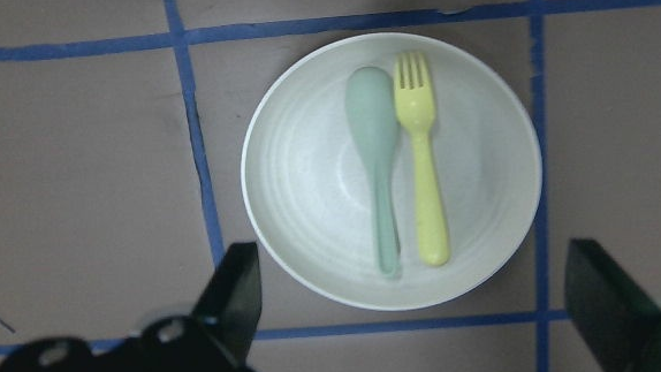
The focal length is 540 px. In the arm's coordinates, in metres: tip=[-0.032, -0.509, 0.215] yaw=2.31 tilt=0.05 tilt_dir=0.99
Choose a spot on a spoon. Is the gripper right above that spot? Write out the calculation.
Spoon: pixel (370, 106)
Where the gripper would land: (393, 106)
Offset right in the picture ≈ -0.015 m
Offset up in the picture ≈ -0.002 m
Picture right, in the arm's axes = (cos(yaw), sin(yaw)) = (cos(2.31), sin(2.31)) = (-0.674, 0.739)
Picture up, in the arm's axes = (-sin(yaw), cos(yaw)) = (-0.739, -0.674)
Move = offset right · picture right + offset up · picture up = -0.015 · (-0.674, 0.739) + (-0.002) · (-0.739, -0.674) = (0.012, -0.010) m
Goal = tip + move = (-0.032, -0.509) + (0.012, -0.010) = (-0.020, -0.519) m
Length of the move = √(0.012² + (-0.010)²) = 0.016 m
Lined up (within 0.02 m)? 0.016 < 0.02, so yes
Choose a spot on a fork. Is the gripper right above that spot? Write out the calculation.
Fork: pixel (413, 91)
Where the gripper would land: (393, 106)
Offset right in the picture ≈ 0.013 m
Offset up in the picture ≈ 0.010 m
Picture right, in the arm's axes = (cos(yaw), sin(yaw)) = (cos(2.31), sin(2.31)) = (-0.674, 0.739)
Picture up, in the arm's axes = (-sin(yaw), cos(yaw)) = (-0.739, -0.674)
Move = offset right · picture right + offset up · picture up = 0.013 · (-0.674, 0.739) + 0.010 · (-0.739, -0.674) = (-0.016, 0.003) m
Goal = tip + move = (-0.032, -0.509) + (-0.016, 0.003) = (-0.048, -0.506) m
Length of the move = √((-0.016)² + 0.003²) = 0.016 m
Lined up (within 0.02 m)? 0.016 < 0.02, so yes
